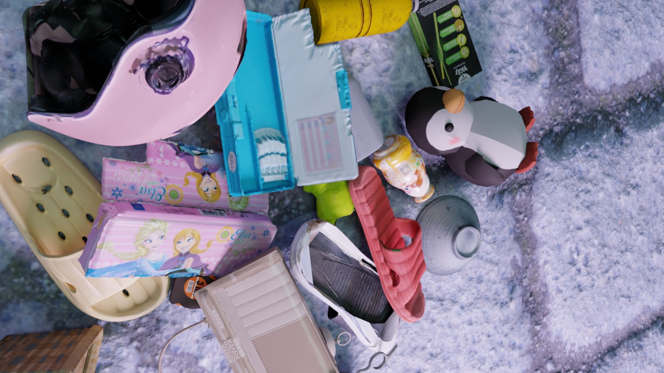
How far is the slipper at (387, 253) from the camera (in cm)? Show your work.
Edge pixels: (366, 166), (419, 320)
Actual span across the view ≈ 24.0 cm
Span in the image = √((419 − 366)² + (320 − 166)²) = 163 px
Focal length ≈ 480 px
Distance = focal length × actual span ÷ span in the image = 480 × 24.0 ÷ 163 = 70.7 cm
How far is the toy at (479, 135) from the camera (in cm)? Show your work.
Edge pixels: (405, 121), (537, 154)
Actual span across the view ≈ 20.8 cm
Span in the image = √((537 − 405)² + (154 − 121)²) = 136 px
Distance = focal length × actual span ÷ span in the image = 480 × 20.8 ÷ 136 = 73.4 cm
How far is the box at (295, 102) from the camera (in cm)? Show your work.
Edge pixels: (286, 14), (286, 190)
Actual span across the view ≈ 22.3 cm
Span in the image = 190 − 14 = 176 px
Distance = focal length × actual span ÷ span in the image = 480 × 22.3 ÷ 176 = 60.8 cm
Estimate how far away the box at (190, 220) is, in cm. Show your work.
Edge pixels: (90, 231), (276, 231)
Actual span across the view ≈ 21.8 cm
Span in the image = 276 − 90 = 186 px
Distance = focal length × actual span ÷ span in the image = 480 × 21.8 ÷ 186 = 56.3 cm
